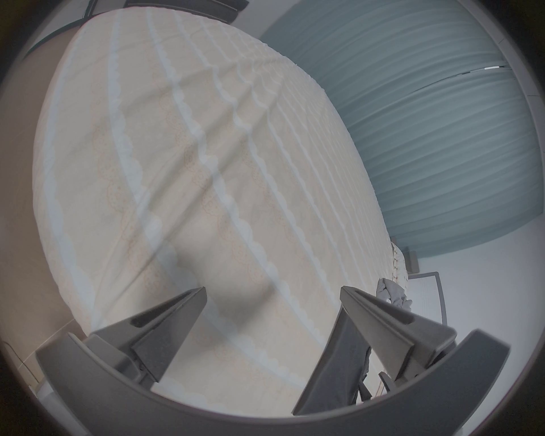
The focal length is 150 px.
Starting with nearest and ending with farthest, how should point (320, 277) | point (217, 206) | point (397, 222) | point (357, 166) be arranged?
point (217, 206) → point (320, 277) → point (357, 166) → point (397, 222)

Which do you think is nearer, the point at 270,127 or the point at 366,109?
the point at 270,127

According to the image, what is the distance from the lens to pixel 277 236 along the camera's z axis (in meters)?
0.18

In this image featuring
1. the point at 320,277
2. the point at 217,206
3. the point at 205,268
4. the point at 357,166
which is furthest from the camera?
the point at 357,166

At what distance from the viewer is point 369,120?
3.489ft

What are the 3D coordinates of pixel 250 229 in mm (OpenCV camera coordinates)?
(-24, 12, 159)

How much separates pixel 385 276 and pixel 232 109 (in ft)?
3.12

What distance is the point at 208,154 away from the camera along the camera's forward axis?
141mm

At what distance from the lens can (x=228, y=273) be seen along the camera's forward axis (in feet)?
0.43

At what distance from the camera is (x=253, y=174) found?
0.594ft

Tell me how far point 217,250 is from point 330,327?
24.8cm

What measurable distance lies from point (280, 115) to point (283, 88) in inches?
6.46

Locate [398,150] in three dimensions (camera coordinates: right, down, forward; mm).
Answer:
(1180, -633, 1025)

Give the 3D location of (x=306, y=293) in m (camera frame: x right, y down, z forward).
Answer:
(0.051, 0.110, 0.196)

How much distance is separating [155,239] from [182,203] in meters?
0.04

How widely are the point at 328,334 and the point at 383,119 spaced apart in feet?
5.38

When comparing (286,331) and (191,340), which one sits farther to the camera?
(286,331)

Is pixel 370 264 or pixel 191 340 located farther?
pixel 370 264

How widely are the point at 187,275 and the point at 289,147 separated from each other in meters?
0.26

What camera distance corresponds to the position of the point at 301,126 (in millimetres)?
326

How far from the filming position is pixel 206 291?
10.0 centimetres

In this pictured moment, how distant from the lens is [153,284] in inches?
3.34

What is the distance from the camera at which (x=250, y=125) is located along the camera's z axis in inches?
7.60
